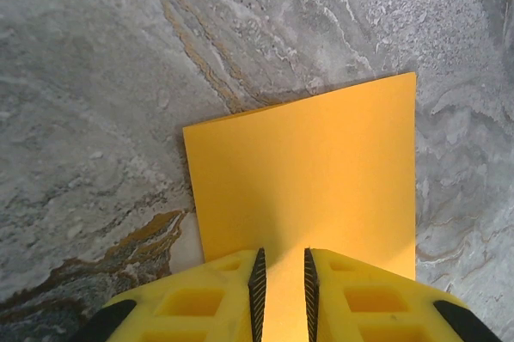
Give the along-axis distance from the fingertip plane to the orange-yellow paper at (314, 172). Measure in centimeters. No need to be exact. 2
